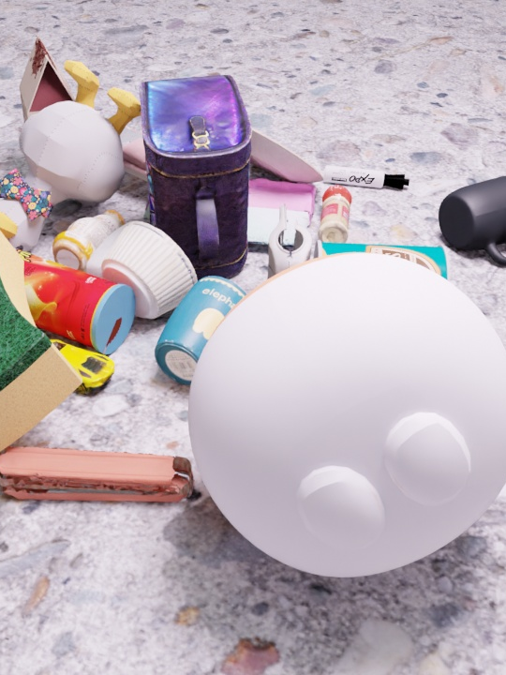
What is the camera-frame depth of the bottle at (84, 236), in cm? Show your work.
Edges: (112, 209), (66, 266)
Actual size parallel to the image plane ≈ 9.4 cm
Size in the image = √((112 - 66)² + (266 - 209)²) = 73 px
Focal length ≈ 860 px
Distance from the camera = focal length × actual size / size in the image = 860 × 9.4 / 73 = 110.7 cm
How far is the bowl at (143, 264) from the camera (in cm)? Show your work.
Edges: (115, 231), (178, 304)
Actual size parallel to the image plane ≈ 11.2 cm
Size in the image = √((178 - 115)² + (304 - 231)²) = 96 px
Distance from the camera = focal length × actual size / size in the image = 860 × 11.2 / 96 = 100.3 cm
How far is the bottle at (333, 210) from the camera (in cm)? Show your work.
Edges: (338, 185), (332, 242)
Actual size parallel to the image plane ≈ 7.9 cm
Size in the image = √((338 - 332)² + (242 - 185)²) = 57 px
Distance from the camera = focal length × actual size / size in the image = 860 × 7.9 / 57 = 119.2 cm
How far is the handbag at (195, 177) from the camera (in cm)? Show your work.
Edges: (190, 77), (201, 278)
Actual size parallel to the image plane ≈ 24.4 cm
Size in the image = √((201 - 190)² + (278 - 77)²) = 201 px
Distance from the camera = focal length × actual size / size in the image = 860 × 24.4 / 201 = 104.4 cm
